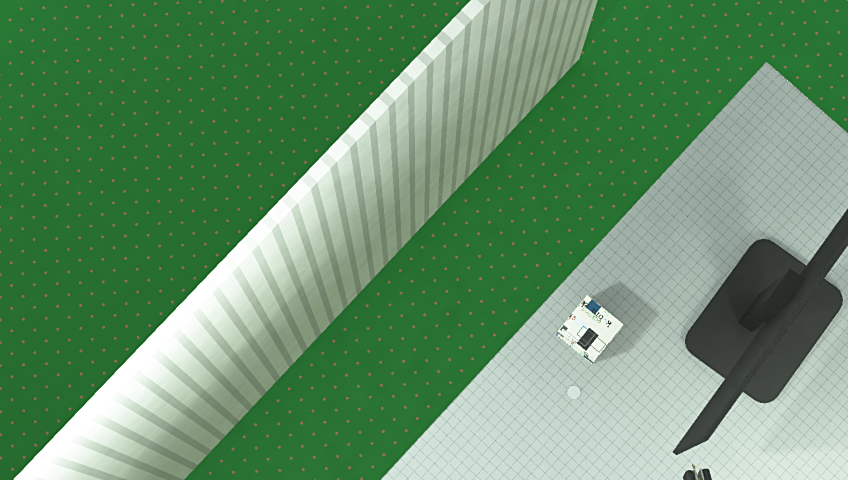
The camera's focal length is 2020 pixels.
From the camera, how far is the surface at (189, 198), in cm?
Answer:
404
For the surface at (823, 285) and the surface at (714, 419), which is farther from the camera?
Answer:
surface at (823, 285)
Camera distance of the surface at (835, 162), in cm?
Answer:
319
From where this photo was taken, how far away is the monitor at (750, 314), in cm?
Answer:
303
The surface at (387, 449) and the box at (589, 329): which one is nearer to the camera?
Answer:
box at (589, 329)
